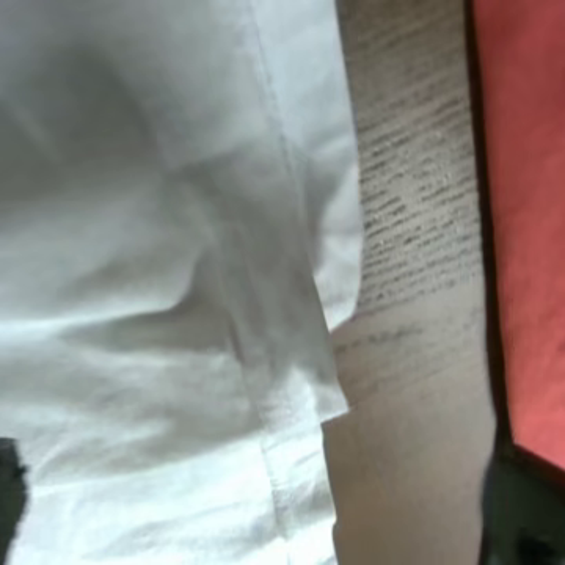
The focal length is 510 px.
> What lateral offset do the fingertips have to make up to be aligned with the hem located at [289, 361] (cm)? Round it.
1 cm right
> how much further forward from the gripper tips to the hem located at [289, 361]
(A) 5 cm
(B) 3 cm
(A)
